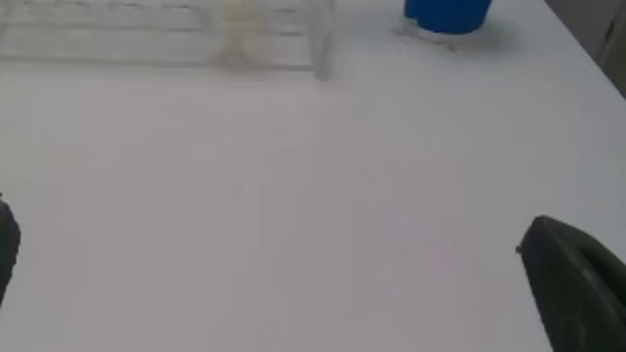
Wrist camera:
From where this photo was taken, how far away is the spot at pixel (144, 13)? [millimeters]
It's 451 mm away.

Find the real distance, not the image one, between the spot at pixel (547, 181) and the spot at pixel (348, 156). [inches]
Approximately 4.3 in.

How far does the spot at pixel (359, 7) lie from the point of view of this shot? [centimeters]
About 55.6 cm.

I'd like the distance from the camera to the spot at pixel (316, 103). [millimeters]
The spot at pixel (316, 103) sits about 432 mm away.

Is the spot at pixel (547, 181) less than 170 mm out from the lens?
No.

